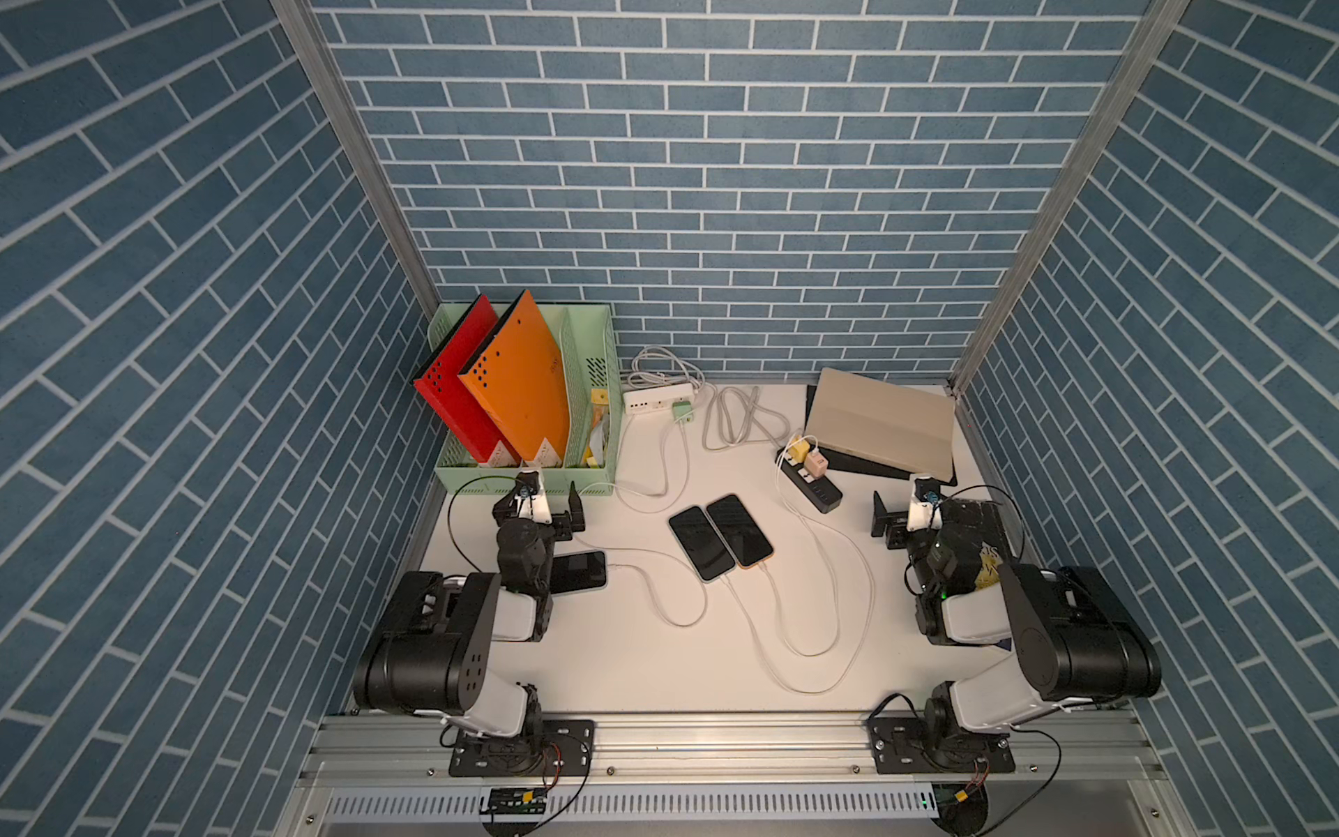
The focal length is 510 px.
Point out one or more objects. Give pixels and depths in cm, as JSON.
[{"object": "green file organizer", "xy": [445, 320], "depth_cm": 100.2}, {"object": "red folder", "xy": [441, 381], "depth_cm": 84.0}]
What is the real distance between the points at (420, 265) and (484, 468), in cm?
42.2
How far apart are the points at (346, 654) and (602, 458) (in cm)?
53.3
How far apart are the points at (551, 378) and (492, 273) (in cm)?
24.9
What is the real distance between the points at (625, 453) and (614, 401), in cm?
11.8
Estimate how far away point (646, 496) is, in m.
0.995
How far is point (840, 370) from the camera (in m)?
1.240
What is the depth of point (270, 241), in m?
0.678
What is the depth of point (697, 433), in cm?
113.9
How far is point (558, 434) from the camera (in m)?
1.036
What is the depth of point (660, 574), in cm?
92.8
